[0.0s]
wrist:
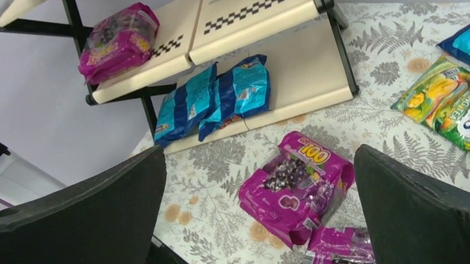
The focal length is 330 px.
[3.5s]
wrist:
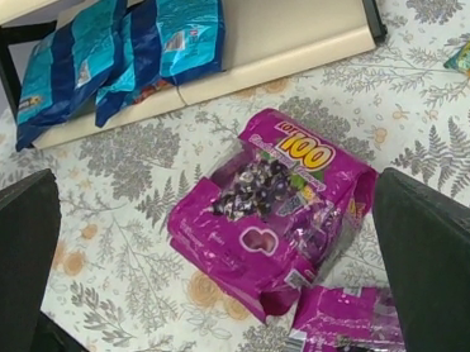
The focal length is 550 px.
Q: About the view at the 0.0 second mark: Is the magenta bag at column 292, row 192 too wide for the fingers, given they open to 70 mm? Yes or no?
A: Yes.
